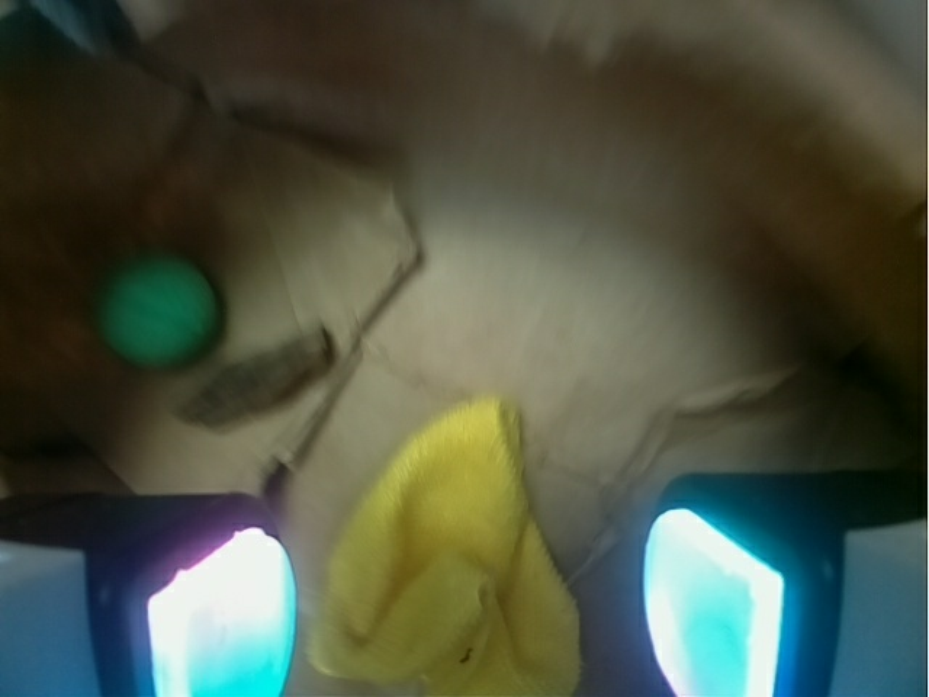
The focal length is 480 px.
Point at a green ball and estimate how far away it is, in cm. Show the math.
Pixel: (160, 305)
Edge pixels: (158, 256), (158, 366)
Span in pixels = 366 - 256 = 110 px
Actual span ≈ 3.8 cm
Distance = focal length × actual span / span in pixels = 480 × 3.8 / 110 = 16.6 cm
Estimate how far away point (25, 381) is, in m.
0.17
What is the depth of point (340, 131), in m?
0.17
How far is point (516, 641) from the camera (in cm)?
13.5
